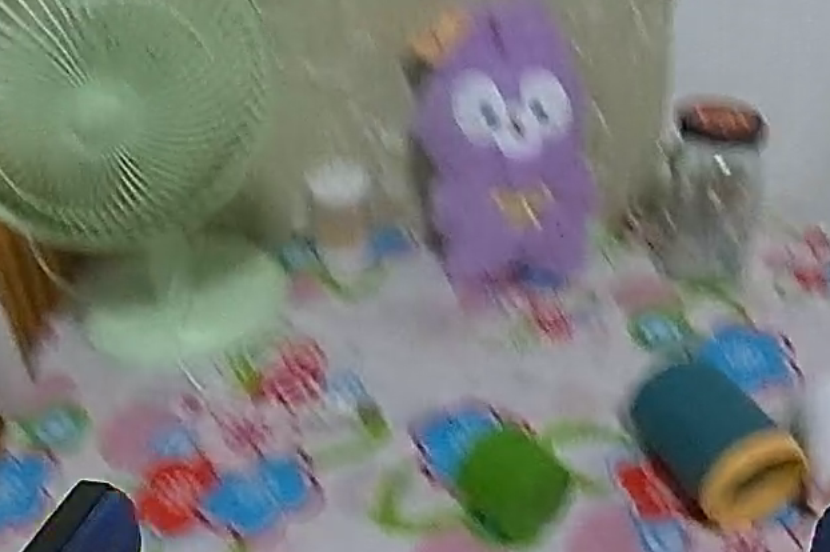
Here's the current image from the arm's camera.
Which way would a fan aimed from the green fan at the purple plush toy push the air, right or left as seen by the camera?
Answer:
Right.
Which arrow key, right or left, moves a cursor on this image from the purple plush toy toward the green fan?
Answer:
Left.
